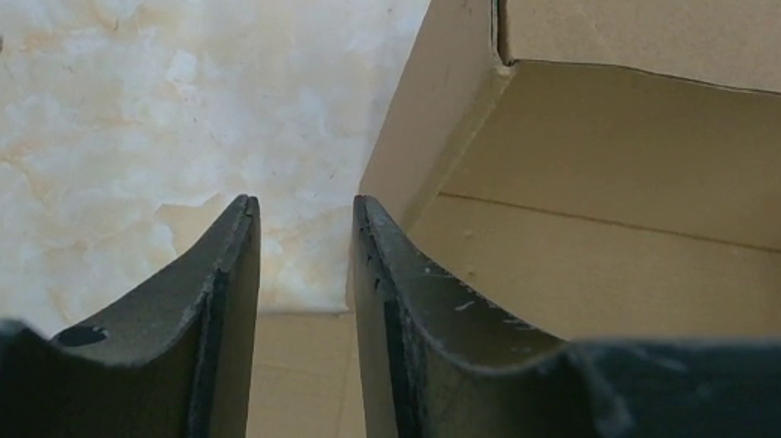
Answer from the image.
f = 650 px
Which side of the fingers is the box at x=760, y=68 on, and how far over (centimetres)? 9.9 cm to the right.
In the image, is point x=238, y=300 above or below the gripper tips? Below.
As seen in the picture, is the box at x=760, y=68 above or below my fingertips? Above.
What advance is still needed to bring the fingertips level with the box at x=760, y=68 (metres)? Around 0.019 m.
